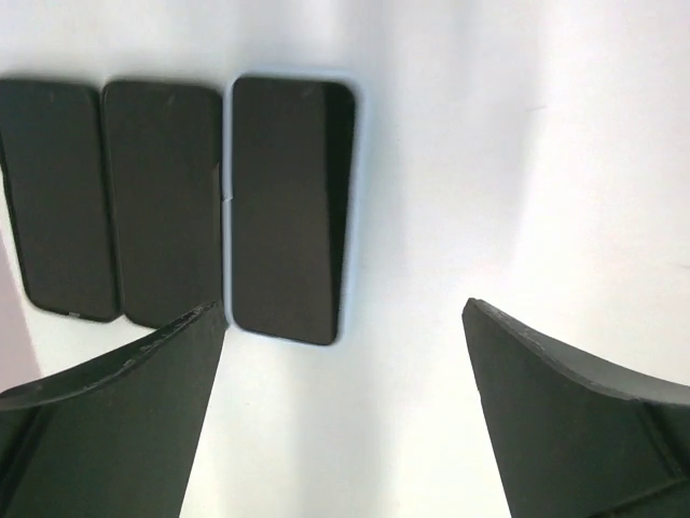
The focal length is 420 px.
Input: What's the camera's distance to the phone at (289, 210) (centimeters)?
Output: 23.0 centimeters.
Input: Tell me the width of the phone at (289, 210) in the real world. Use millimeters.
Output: Best guess: 66 millimeters.
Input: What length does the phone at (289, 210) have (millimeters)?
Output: I make the phone at (289, 210) about 143 millimeters.
